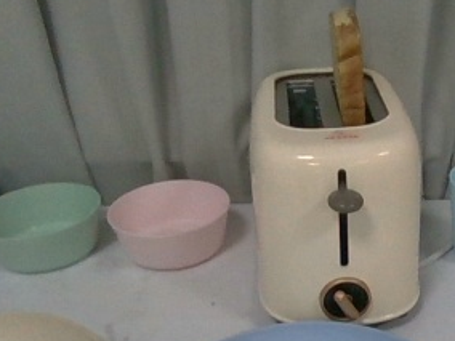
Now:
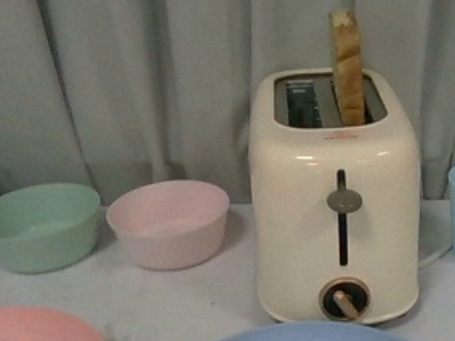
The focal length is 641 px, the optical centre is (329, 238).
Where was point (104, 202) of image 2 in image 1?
[105, 201]
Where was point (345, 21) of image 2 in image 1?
[346, 21]
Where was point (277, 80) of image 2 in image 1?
[278, 80]
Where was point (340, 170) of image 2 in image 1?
[341, 170]
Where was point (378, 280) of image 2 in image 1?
[379, 280]
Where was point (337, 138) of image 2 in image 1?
[338, 138]
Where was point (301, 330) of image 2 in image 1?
[302, 331]
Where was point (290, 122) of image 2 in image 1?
[291, 122]
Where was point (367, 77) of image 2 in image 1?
[368, 77]
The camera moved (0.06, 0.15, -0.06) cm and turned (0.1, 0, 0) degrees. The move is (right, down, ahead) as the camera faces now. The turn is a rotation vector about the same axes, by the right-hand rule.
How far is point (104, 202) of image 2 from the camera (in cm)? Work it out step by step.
In image 1: (105, 201)
Lens distortion: small
Corrected for the turn = (105, 201) rotated by (-0.1, 0, 0) degrees = (105, 202)
Disparity in x = 105 - 104 = 1 px, too small to triangulate
Depth by eye ≈ 72.4 cm
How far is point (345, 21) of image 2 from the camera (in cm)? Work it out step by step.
In image 1: (346, 21)
Lens distortion: small
Corrected for the turn = (346, 21) rotated by (-0.1, 0, 0) degrees = (346, 22)
Disparity in x = 346 - 345 = 1 px, too small to triangulate
Depth by eye ≈ 49.0 cm
